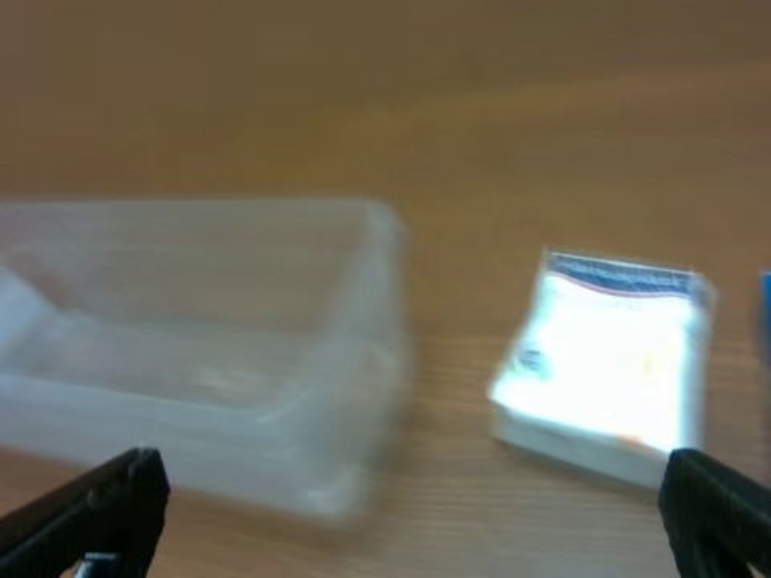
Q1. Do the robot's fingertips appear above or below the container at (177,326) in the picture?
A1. below

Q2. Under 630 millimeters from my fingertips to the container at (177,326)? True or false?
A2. true

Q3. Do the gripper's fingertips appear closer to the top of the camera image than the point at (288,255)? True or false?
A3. false

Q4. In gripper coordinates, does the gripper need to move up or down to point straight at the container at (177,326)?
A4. down

